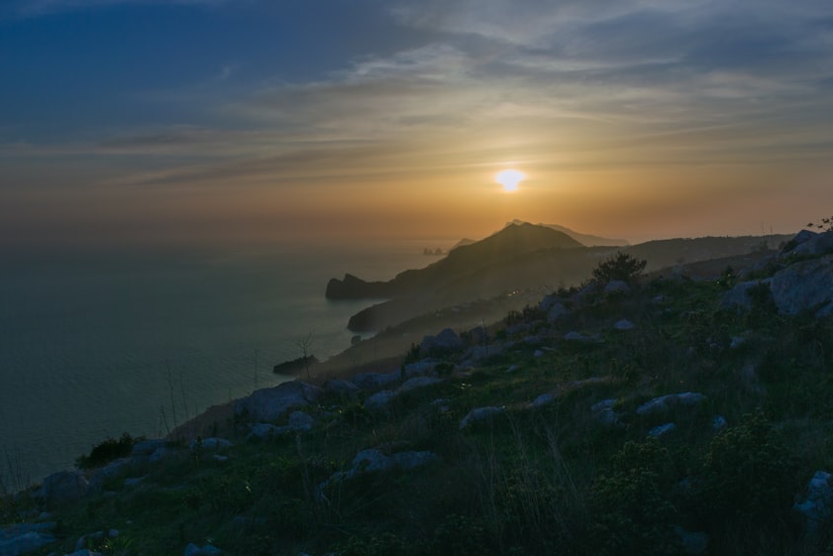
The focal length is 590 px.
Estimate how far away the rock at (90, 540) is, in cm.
589.1
